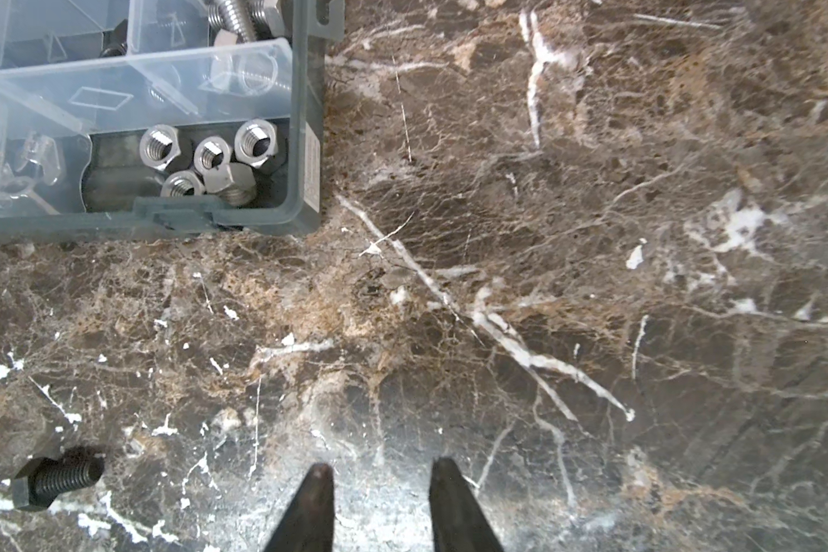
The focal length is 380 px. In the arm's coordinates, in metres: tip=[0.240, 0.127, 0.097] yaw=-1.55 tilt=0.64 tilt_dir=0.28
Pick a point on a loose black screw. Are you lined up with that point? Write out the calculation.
Loose black screw: pixel (54, 480)
Spot straight below the gripper: (414, 406)
Gap right in the image: about -0.182 m
Gap up in the image: about -0.036 m
Image right, in the arm's axes = (cos(yaw), sin(yaw)) = (cos(-1.55), sin(-1.55)) = (0.021, -1.000)
Image up, in the arm's axes = (-sin(yaw), cos(yaw)) = (1.000, 0.021)
Move = gap right * image right + gap up * image up = -0.182 * (0.021, -1.000) + (-0.036) * (1.000, 0.021) = (-0.040, 0.181) m
Goal = tip + move = (0.240, 0.127) + (-0.040, 0.181) = (0.200, 0.308) m
Distance to move = sqrt((-0.040)^2 + 0.181^2) = 0.185 m
Lined up (within 0.02 m)? 0.185 >= 0.02, so no
